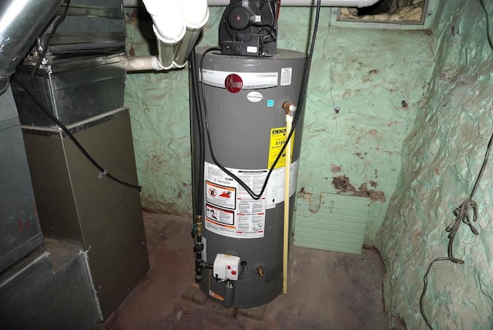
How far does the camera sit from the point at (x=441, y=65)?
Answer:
~202 centimetres
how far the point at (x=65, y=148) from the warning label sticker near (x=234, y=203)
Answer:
~84 centimetres
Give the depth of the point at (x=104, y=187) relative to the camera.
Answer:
~186 centimetres
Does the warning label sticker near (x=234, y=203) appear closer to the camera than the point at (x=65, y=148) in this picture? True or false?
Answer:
False
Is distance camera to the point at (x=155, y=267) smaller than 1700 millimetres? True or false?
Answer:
False
